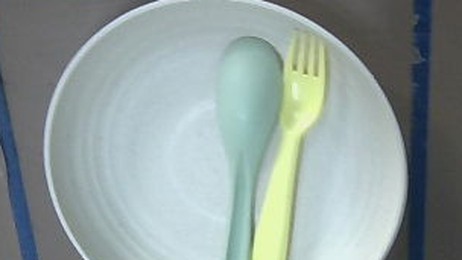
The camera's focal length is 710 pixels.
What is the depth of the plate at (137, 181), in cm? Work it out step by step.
Physical size ~ 19.6 cm
Opposite edges: (44, 164), (405, 164)
Apparent size = 405 - 44 = 361 px
Distance = focal length * physical size / apparent size = 710 * 19.6 / 361 = 38.5 cm
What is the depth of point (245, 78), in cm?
37.5
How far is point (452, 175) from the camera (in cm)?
41.2
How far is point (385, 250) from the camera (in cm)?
40.4
